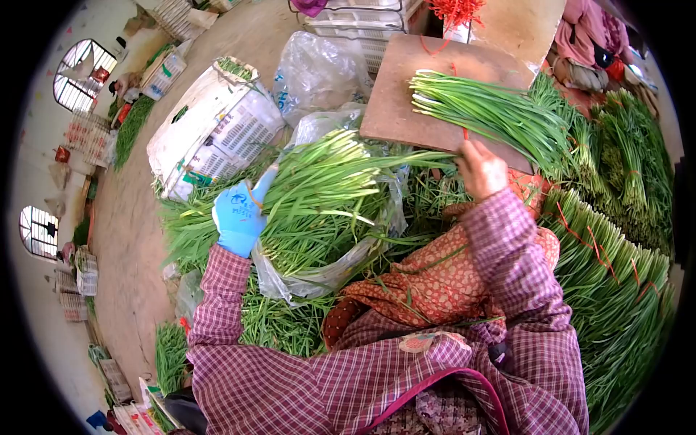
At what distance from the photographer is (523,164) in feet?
1.20

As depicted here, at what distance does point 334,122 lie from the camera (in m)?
0.51

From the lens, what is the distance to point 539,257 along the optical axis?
0.25 meters

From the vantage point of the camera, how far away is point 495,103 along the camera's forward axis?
37.0cm

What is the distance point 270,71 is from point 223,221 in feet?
4.12

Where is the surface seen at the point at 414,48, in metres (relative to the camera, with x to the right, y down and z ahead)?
(0.183, -0.470, 0.492)

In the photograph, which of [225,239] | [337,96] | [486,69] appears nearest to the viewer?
[225,239]

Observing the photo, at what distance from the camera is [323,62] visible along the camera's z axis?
741 millimetres

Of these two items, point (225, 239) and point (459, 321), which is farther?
point (459, 321)

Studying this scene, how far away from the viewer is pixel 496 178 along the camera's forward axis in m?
0.27

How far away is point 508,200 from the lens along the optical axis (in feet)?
0.89

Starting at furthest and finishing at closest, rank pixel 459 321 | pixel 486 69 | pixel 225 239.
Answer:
pixel 486 69 → pixel 459 321 → pixel 225 239

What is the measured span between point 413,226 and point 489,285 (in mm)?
319

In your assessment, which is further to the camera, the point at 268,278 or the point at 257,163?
the point at 257,163

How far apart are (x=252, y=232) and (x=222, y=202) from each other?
0.219 ft

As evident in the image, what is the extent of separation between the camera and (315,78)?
830 millimetres

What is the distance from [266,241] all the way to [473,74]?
0.75m

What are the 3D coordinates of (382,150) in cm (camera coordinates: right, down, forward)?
(8.7, -16.9, 58.7)

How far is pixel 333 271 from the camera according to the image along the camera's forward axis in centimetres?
59.2

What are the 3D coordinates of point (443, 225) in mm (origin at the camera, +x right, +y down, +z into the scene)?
(279, 40, 624)

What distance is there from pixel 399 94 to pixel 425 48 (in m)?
0.22

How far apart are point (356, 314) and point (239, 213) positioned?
0.35 meters

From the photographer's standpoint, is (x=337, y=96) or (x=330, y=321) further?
(x=337, y=96)
